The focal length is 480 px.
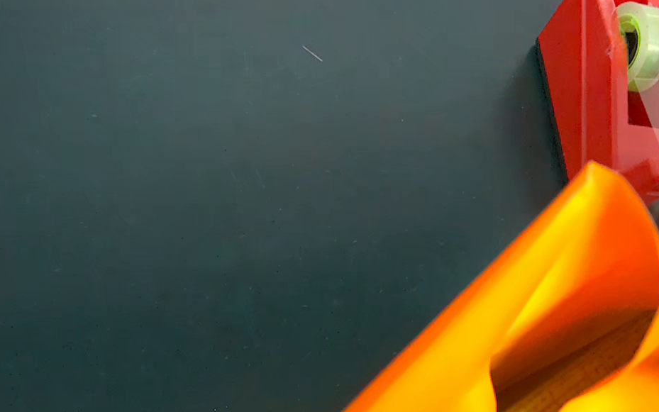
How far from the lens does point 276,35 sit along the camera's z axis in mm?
300

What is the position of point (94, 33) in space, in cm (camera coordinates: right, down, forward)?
(-11.0, -7.9, 28.4)

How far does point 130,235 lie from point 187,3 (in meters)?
0.131

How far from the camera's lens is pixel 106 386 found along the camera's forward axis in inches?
8.49

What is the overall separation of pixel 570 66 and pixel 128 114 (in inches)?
9.87

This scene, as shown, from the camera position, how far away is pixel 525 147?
0.961ft

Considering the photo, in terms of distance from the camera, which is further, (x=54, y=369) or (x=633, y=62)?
(x=633, y=62)

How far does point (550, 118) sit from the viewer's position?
0.302m

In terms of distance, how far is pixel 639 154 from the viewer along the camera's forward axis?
0.238m

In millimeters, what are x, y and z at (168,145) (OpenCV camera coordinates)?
(-73, -26, 263)

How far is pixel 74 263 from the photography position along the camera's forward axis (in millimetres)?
235

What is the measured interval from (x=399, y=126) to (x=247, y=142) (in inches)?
3.31

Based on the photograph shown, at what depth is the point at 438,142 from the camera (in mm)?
286

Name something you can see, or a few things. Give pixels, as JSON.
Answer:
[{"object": "box", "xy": [556, 393]}]

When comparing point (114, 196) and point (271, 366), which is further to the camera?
point (114, 196)

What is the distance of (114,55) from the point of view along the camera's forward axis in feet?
0.919

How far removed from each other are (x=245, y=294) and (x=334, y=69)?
135mm

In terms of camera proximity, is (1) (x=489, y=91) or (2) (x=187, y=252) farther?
(1) (x=489, y=91)
